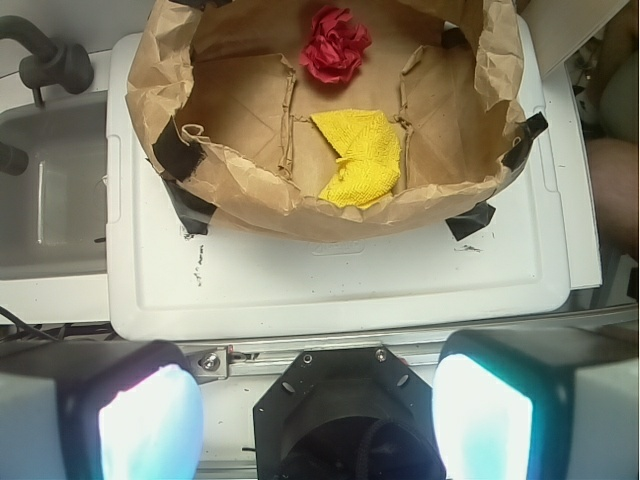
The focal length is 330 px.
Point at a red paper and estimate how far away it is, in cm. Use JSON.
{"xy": [334, 43], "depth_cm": 26.5}
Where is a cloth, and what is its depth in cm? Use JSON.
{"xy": [362, 156], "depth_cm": 26.3}
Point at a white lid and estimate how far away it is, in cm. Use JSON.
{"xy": [330, 285], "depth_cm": 29.3}
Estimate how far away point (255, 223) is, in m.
0.191
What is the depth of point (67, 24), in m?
0.282
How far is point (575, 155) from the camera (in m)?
0.295
